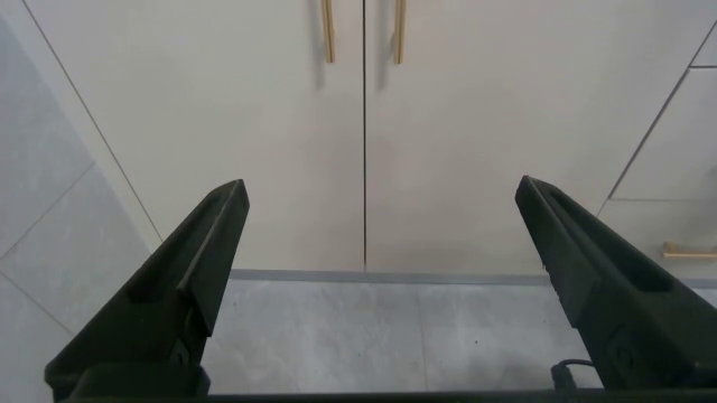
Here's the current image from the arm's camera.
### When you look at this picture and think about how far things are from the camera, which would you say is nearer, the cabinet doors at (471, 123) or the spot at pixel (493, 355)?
The cabinet doors at (471, 123).

